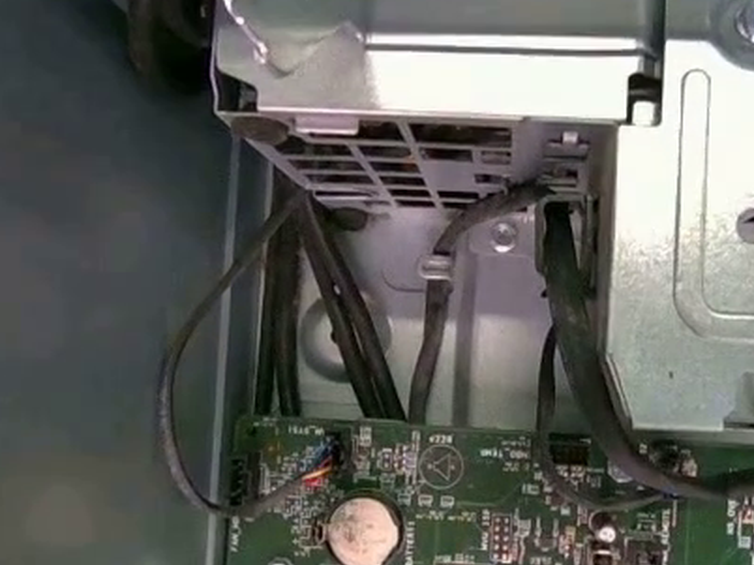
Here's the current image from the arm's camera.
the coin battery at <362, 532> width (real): 2.0 centimetres.
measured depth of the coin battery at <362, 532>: 20.5 centimetres.
